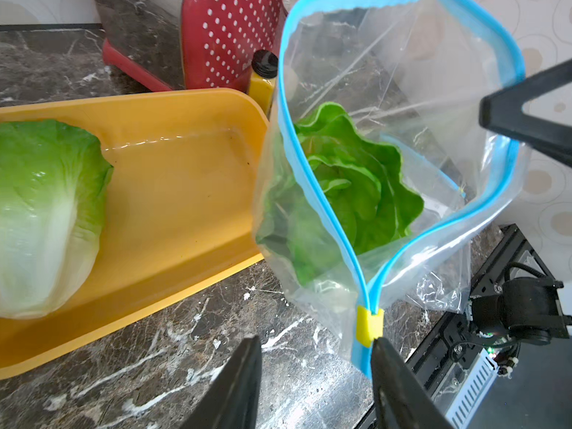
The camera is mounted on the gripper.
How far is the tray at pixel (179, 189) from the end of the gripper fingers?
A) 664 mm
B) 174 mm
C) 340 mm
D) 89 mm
C
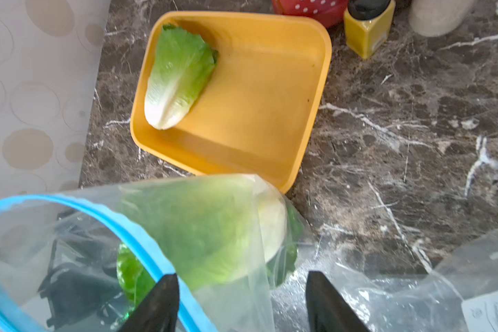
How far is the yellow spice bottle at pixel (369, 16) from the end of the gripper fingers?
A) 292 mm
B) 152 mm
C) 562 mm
A
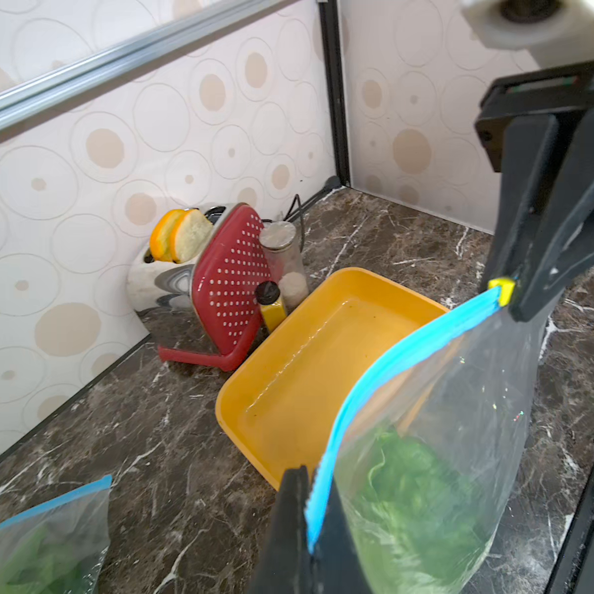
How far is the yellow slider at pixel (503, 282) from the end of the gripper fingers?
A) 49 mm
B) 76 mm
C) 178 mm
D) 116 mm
D
